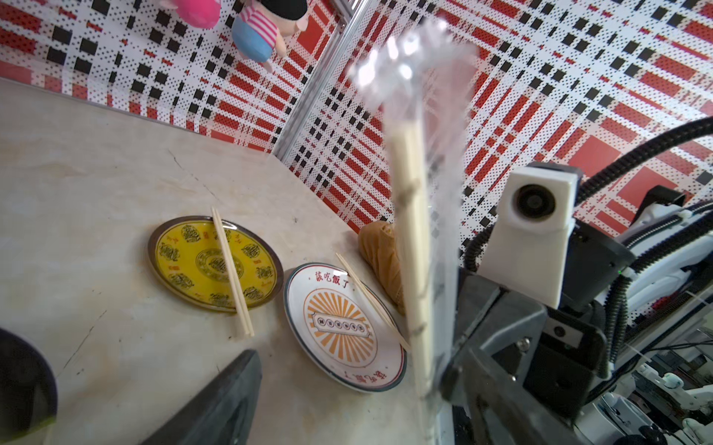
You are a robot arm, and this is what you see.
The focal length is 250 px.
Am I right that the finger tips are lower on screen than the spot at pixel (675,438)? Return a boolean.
false
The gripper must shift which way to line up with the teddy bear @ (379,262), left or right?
right
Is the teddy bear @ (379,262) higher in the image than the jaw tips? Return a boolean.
true
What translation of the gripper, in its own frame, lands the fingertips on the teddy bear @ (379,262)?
right 4.1 cm, down 22.4 cm and forward 37.0 cm
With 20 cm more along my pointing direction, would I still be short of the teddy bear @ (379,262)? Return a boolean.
true
